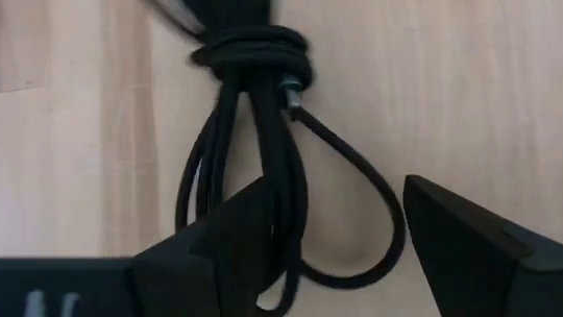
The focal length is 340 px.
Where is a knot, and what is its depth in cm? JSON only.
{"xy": [251, 50], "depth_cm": 10.6}
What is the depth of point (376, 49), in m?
0.127
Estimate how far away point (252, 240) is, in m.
0.079
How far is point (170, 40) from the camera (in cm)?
13.9
